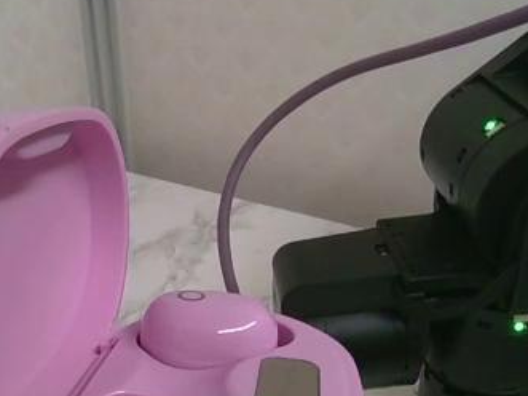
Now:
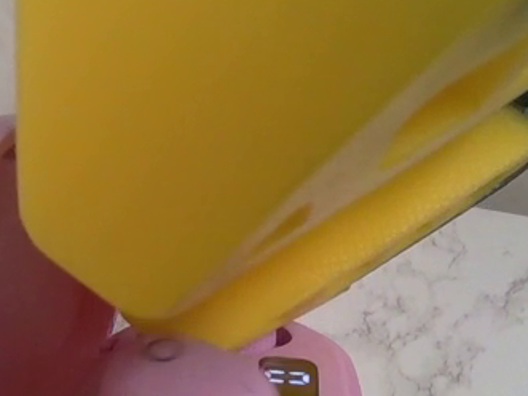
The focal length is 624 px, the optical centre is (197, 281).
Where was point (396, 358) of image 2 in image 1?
hidden
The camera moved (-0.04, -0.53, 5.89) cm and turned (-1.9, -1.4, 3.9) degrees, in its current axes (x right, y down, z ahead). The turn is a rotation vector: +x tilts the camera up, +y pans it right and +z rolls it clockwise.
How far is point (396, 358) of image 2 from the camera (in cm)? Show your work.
Same point in image 1: hidden, so can't triangulate
Depth by eye: about 45.9 cm
